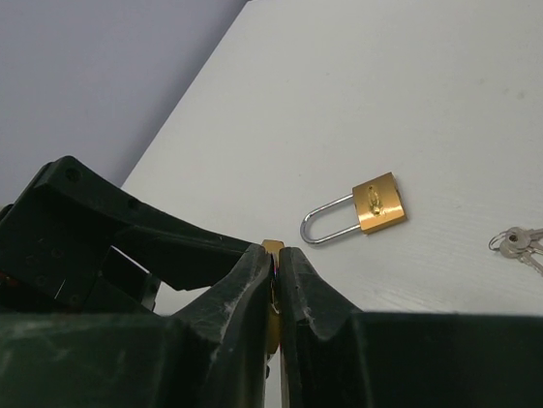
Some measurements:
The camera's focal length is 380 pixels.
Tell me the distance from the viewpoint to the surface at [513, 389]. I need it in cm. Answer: 2.9cm
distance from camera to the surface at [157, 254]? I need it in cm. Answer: 20.3cm
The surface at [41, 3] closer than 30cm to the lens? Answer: no
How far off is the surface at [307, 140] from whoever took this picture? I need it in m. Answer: 0.510m
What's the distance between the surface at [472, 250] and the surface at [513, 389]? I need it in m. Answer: 0.327m
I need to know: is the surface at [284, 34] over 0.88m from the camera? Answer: no
